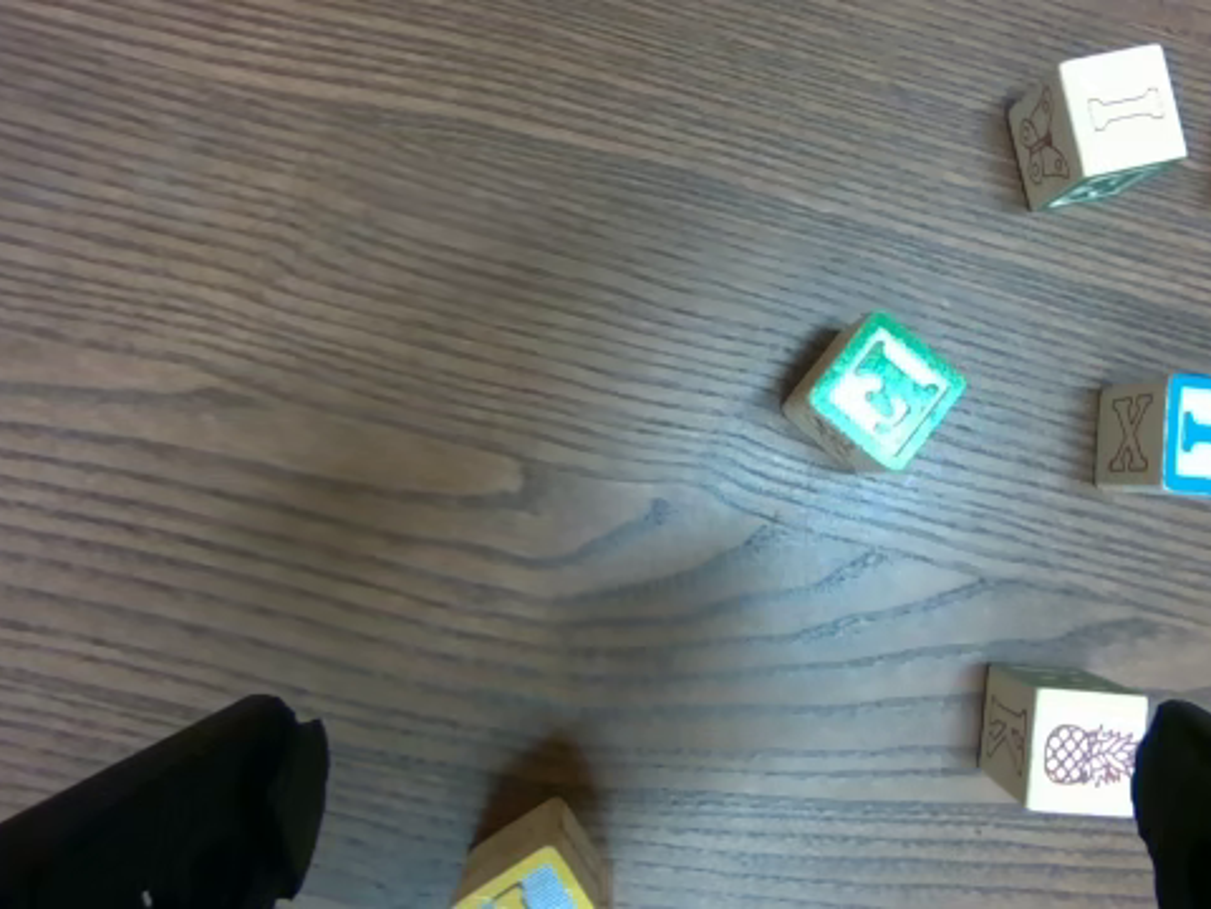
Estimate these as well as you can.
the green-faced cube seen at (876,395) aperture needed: 1.3 in
